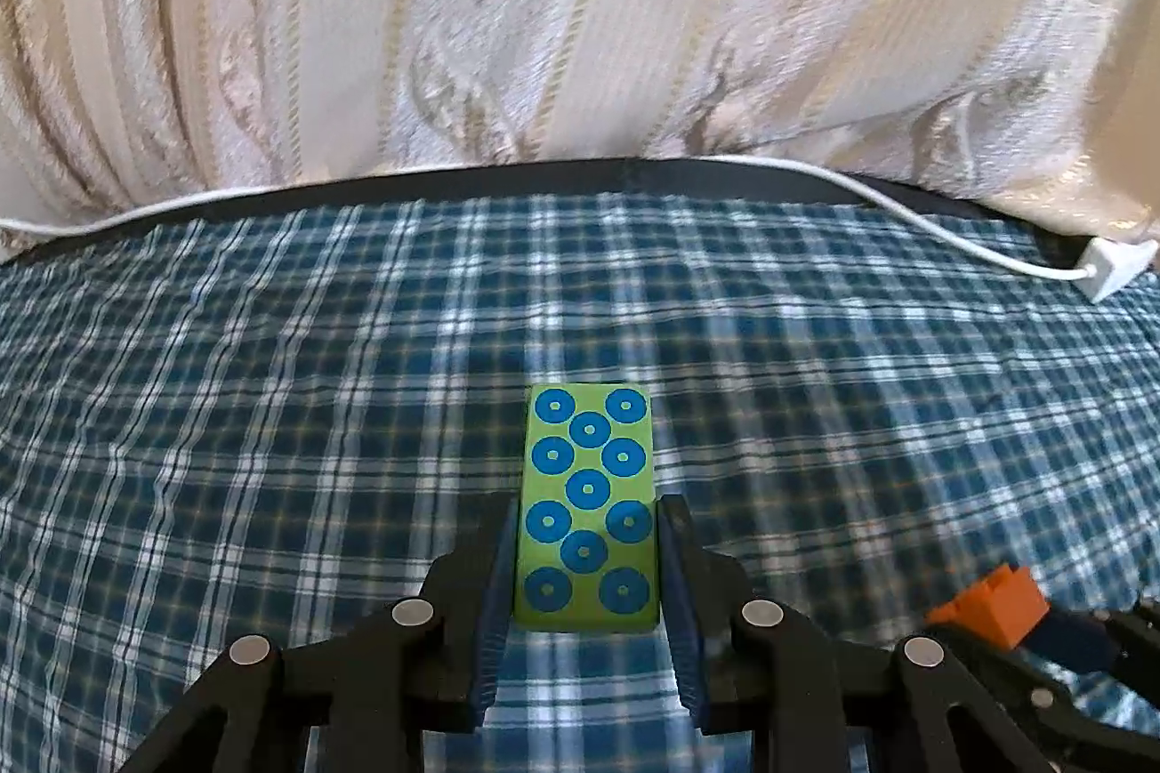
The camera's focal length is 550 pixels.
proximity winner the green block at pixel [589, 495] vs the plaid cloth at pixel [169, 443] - The green block
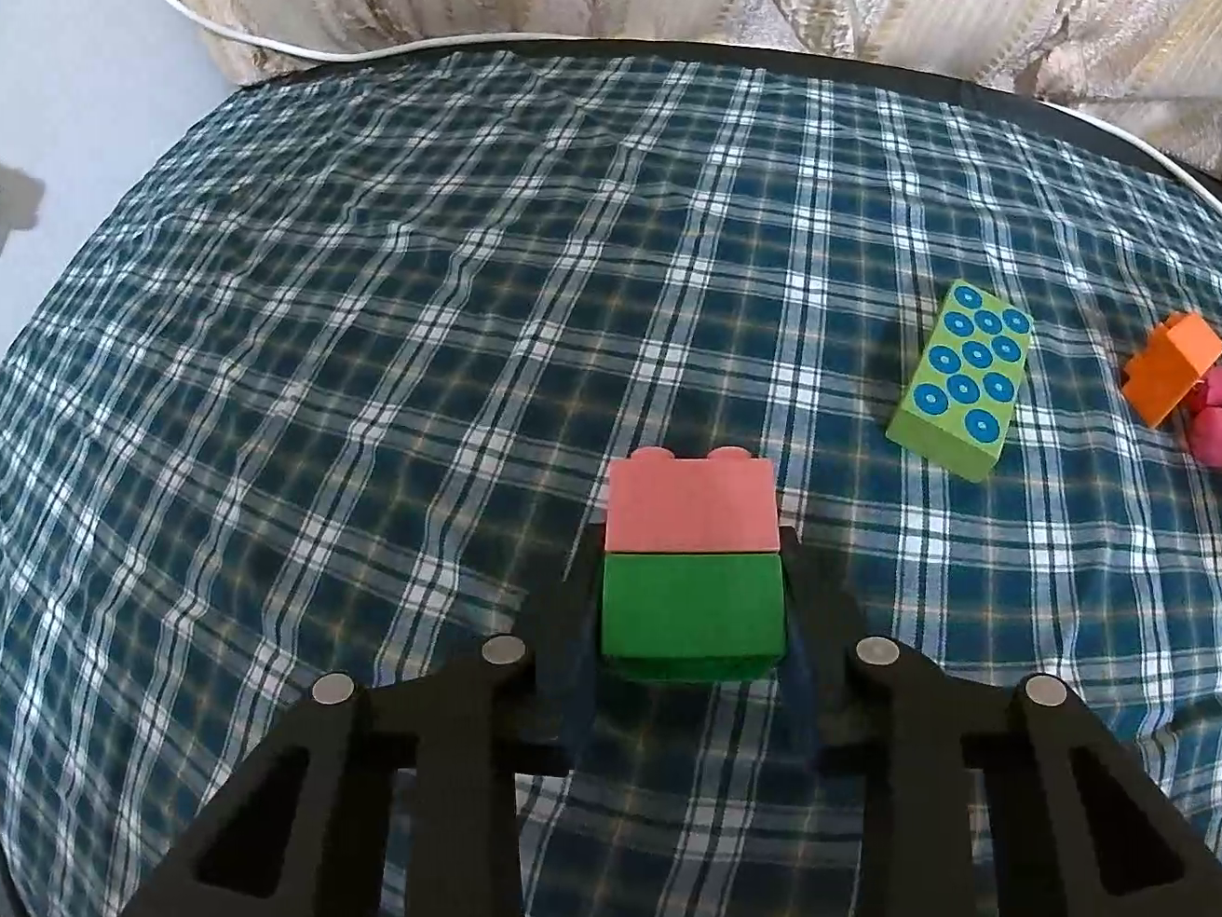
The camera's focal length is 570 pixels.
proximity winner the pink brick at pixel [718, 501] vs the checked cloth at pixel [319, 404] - The pink brick
